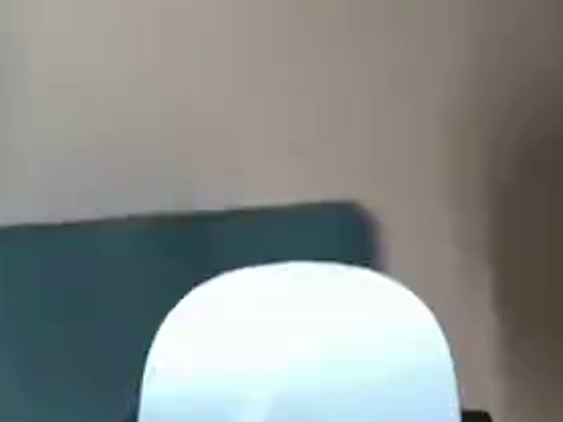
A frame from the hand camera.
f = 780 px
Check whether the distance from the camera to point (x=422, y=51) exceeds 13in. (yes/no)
no
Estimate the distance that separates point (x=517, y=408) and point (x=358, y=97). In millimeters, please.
Straight line: 111mm.
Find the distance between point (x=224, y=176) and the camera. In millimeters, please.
Roughly 255mm from the viewpoint.
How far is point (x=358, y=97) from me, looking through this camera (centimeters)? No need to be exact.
25cm, roughly.
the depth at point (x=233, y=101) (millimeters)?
Close to 252mm.
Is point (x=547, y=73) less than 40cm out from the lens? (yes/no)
yes
